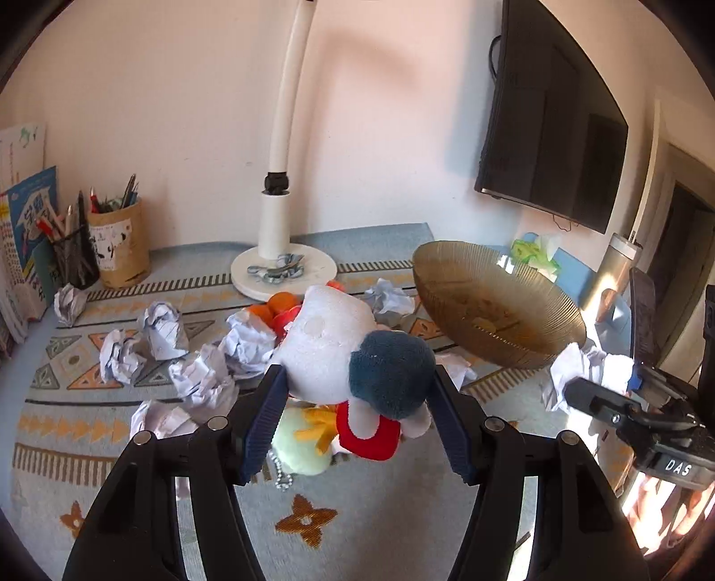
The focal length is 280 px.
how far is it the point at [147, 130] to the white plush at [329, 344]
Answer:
roughly 44.8 cm
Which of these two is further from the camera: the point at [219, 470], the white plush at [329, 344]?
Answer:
the white plush at [329, 344]
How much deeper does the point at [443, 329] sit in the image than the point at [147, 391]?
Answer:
roughly 10.1 cm
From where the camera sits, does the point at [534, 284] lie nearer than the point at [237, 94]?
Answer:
no
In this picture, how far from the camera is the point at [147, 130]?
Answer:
roughly 27.4 cm
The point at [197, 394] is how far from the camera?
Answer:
roughly 16.9 cm
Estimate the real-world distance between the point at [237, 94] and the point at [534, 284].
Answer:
roughly 57.1 cm
